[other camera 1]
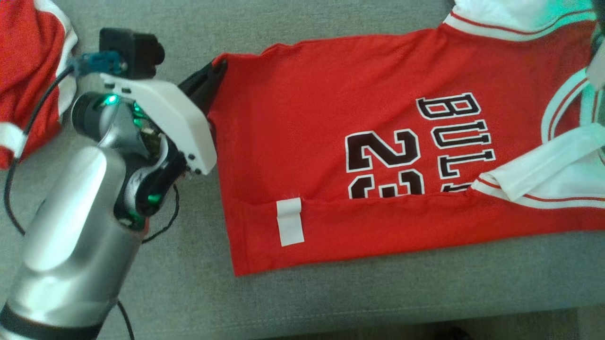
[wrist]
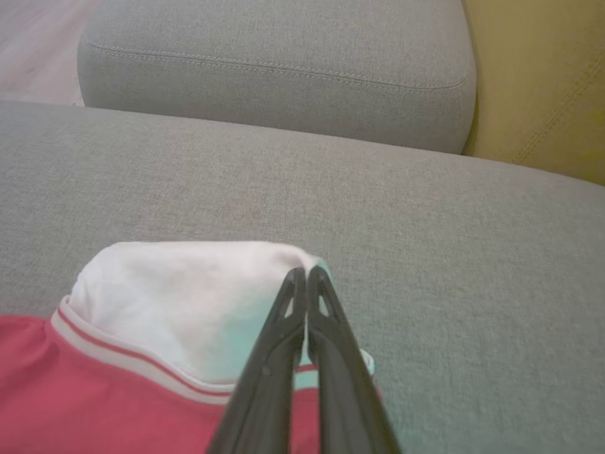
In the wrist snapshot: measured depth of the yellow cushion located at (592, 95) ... 0.300m
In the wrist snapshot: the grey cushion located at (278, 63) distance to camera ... 0.401m
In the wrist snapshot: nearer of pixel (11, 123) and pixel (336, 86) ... Pixel (11, 123)
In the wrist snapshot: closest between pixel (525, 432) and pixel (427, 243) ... Pixel (525, 432)
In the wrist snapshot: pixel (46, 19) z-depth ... 1.176m
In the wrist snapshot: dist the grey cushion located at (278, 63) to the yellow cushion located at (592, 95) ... 0.337m
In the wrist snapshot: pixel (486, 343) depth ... 0.172m
